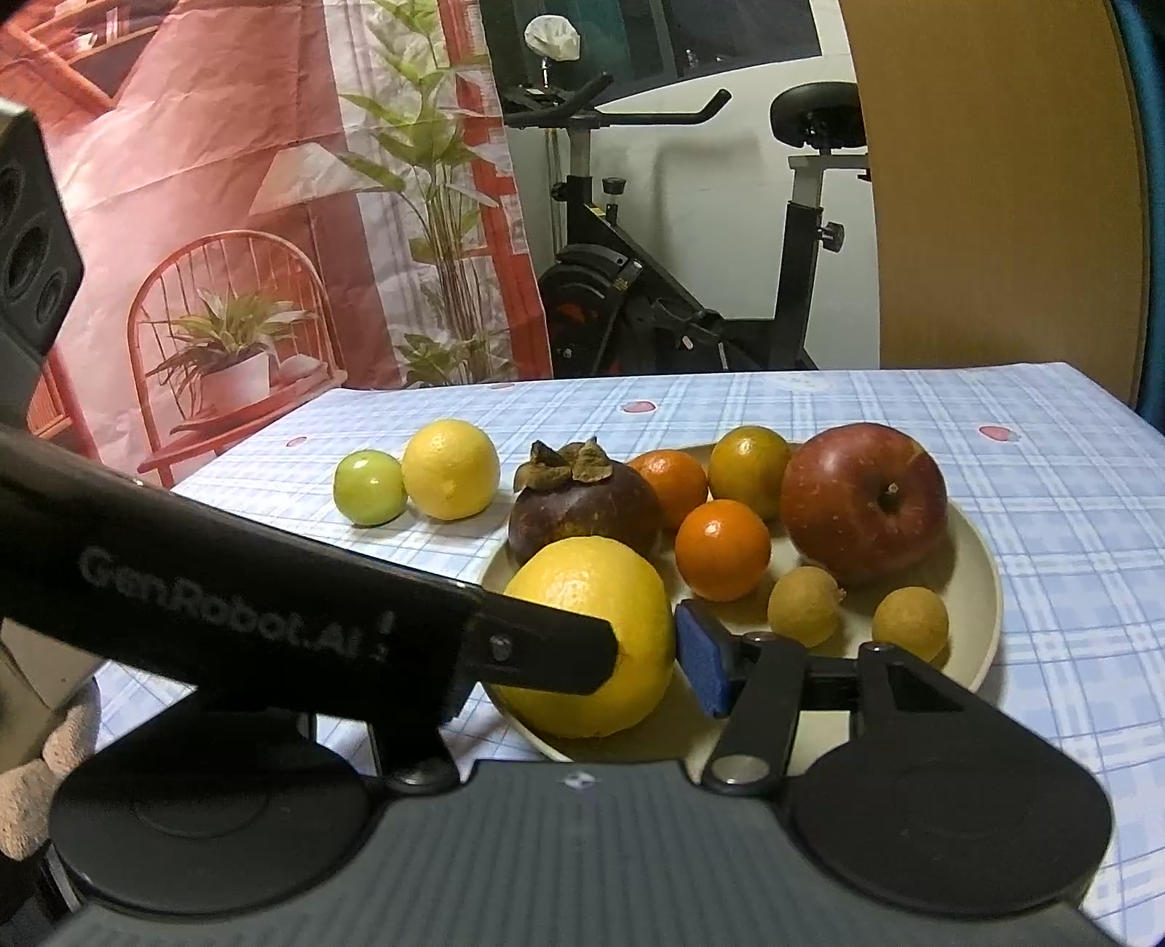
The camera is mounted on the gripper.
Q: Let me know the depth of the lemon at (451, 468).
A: 286 mm
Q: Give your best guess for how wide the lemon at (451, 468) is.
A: 54 mm
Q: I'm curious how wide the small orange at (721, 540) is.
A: 36 mm
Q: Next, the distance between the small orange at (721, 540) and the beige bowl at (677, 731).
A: 70 mm
